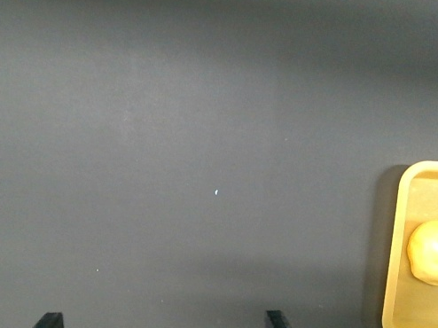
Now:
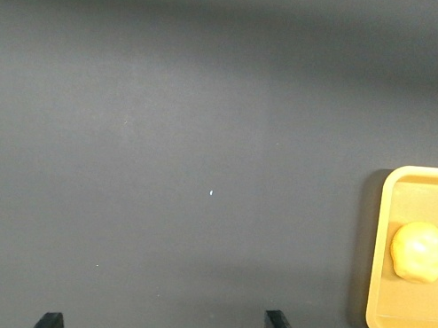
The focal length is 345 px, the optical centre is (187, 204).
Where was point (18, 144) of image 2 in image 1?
[13, 144]
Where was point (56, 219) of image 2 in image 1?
[54, 222]
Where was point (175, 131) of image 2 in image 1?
[177, 128]
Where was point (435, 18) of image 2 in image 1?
out of view
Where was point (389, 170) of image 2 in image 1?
[405, 166]
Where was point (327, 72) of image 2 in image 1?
[338, 62]
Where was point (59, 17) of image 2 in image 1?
[54, 9]
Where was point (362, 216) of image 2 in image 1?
[376, 215]
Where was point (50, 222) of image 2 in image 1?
[48, 225]
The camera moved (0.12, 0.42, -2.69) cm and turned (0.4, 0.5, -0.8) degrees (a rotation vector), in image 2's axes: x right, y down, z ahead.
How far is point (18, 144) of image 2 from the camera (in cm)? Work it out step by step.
Match in image 1: (13, 144)
Lens distortion: small
With the camera's turn undone = (13, 144) rotated by (-0.4, -0.5, 0.8) degrees = (10, 144)
Disparity in x = 10 - 18 = -8 px, too small to triangulate
Depth by eye ≈ 54.8 cm
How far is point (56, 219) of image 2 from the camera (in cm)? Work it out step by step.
Match in image 1: (54, 222)
Lens distortion: small
With the camera's turn undone = (54, 222) rotated by (-0.4, -0.5, 0.8) degrees = (50, 223)
Disparity in x = 50 - 56 = -6 px, too small to triangulate
Depth by eye ≈ 55.5 cm
